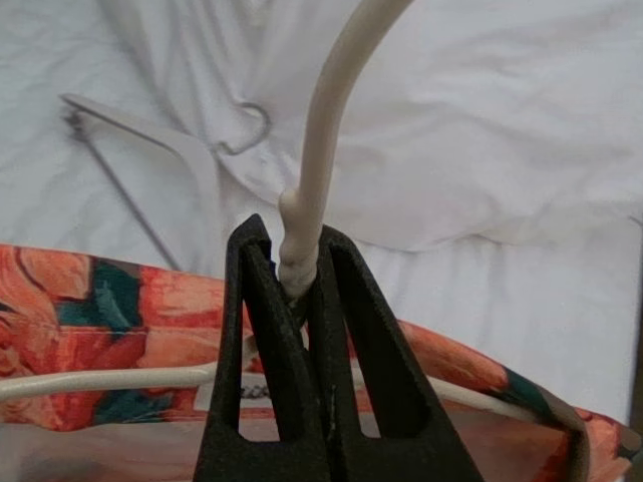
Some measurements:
Q: Where along the depth axis is the big pillows @ x=505, y=82, counting from the camera? Reply in plain English.
A: The distance between the lens and the big pillows @ x=505, y=82 is 87.4cm.
Q: What is the distance between the camera and pixel x=490, y=101? Reply in plain English.
A: The z-distance from the camera to pixel x=490, y=101 is 86.9cm.
Q: what's the real distance the big pillows @ x=505, y=82 to pixel x=19, y=143
Reply in plain English.
A: The segment joining the big pillows @ x=505, y=82 and pixel x=19, y=143 has a length of 68.4cm.
Q: Please report the distance between the lens and pixel x=394, y=118. Reply in plain English.
A: The camera is separated from pixel x=394, y=118 by 86.1cm.
Q: Tell me how far into the scene pixel x=526, y=194 sits, measured from the camera. Reply in plain English.
A: The z-distance from the camera to pixel x=526, y=194 is 93.3cm.
